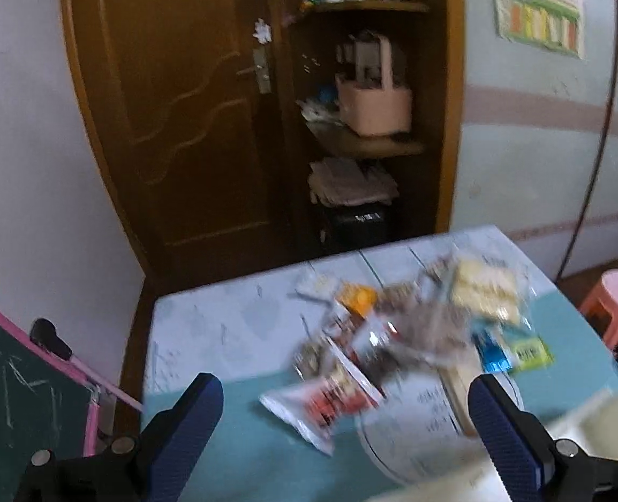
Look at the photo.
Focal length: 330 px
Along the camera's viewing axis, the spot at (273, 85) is 4 feet out.
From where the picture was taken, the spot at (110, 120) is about 4 feet away.
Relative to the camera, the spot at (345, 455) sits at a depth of 1 foot.
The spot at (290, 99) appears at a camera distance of 4 feet.
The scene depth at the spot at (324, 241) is 5 feet.
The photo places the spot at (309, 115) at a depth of 4 feet.
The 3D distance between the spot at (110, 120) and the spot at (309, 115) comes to 3 feet.
